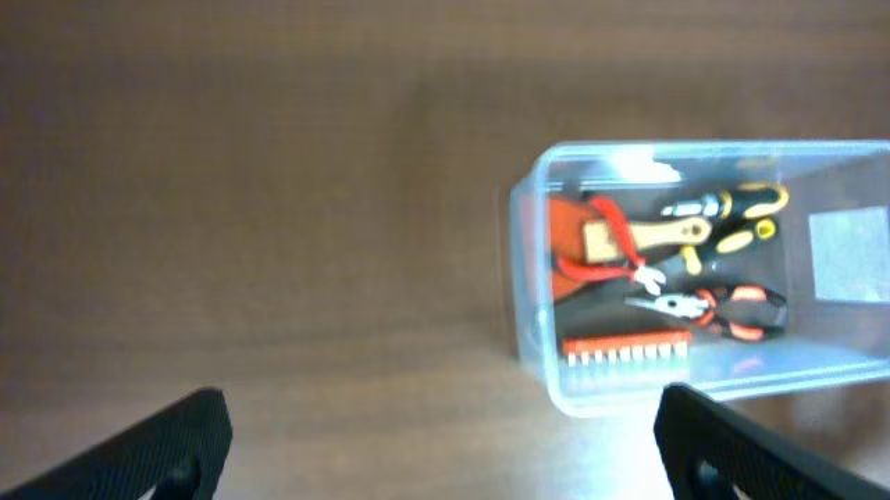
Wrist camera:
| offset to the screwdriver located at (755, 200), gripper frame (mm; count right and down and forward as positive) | (+288, +69, +325) |
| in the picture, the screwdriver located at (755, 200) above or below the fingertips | above |
